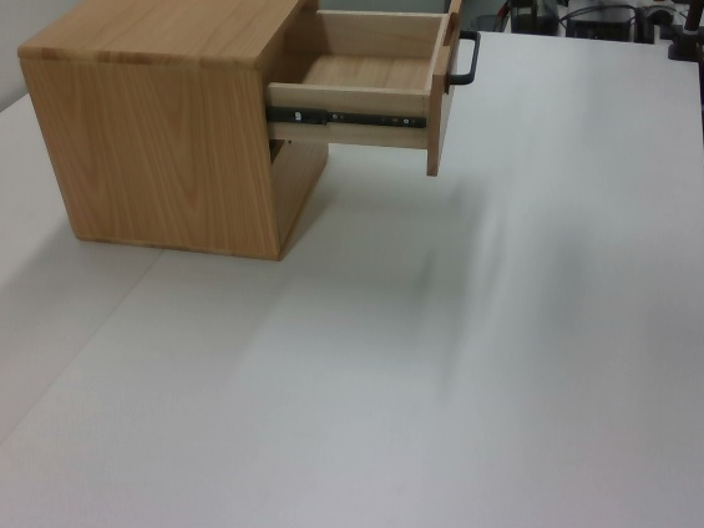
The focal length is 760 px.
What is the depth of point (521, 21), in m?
1.017
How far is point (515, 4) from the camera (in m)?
0.987
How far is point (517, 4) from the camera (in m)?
0.987
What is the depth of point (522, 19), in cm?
101.4
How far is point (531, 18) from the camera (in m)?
1.016
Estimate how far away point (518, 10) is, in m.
1.009
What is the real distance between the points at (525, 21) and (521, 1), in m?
0.040
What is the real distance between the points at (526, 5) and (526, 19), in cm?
2.1
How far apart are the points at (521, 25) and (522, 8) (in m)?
0.024
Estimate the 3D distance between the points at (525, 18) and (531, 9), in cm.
1.3
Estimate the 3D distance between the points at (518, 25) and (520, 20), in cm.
1.2
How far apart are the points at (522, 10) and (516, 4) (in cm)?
2.3
